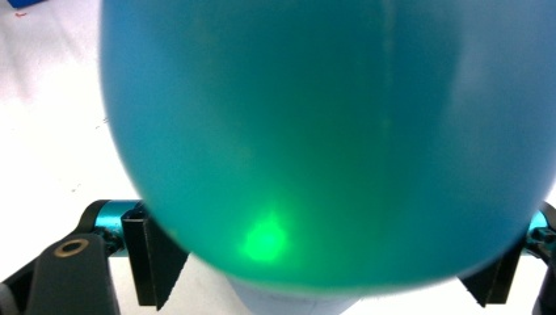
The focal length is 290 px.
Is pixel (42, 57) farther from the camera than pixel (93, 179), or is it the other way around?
pixel (42, 57)

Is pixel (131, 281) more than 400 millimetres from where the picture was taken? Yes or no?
no

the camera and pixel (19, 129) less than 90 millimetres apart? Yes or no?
no

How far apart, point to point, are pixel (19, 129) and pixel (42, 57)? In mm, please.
85 millimetres

